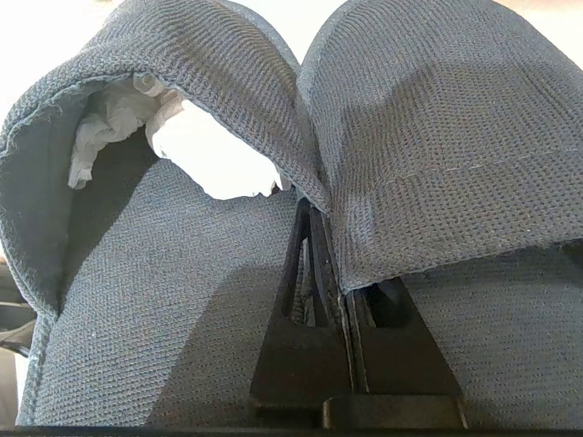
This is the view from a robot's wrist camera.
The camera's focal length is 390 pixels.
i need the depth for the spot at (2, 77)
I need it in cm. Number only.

50.0

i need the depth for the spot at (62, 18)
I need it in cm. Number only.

48.5

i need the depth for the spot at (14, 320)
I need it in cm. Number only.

34.3

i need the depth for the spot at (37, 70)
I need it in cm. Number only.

49.6

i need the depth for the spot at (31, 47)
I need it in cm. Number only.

49.2

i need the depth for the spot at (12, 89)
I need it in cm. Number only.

50.1

